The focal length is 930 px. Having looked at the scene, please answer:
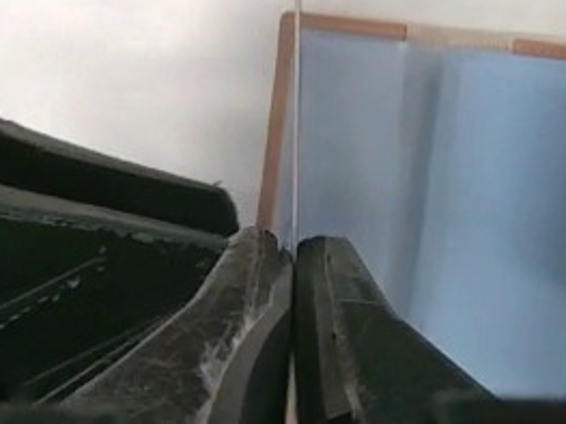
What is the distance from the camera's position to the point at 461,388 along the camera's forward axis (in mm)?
87

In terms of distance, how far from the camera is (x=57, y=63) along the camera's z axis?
47.7 cm

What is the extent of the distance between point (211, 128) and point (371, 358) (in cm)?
27.2

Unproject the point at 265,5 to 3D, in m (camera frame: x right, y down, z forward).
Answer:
(-0.006, -0.074, 0.326)

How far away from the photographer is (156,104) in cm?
39.4

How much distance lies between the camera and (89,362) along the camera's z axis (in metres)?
0.247

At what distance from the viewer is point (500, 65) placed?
0.237 m

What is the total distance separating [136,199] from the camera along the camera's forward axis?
11.07 inches

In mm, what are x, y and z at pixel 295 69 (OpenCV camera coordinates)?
(5, -46, 300)

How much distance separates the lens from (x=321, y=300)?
0.364 feet

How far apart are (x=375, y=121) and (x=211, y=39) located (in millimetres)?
106

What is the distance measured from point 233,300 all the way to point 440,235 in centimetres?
15.0

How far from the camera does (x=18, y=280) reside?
236 millimetres

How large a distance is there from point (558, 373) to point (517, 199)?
0.141ft

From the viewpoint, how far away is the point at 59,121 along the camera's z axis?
479 millimetres

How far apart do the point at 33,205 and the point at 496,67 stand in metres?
0.123

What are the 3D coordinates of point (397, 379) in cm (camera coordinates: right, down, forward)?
(1.1, 1.5, 8.6)
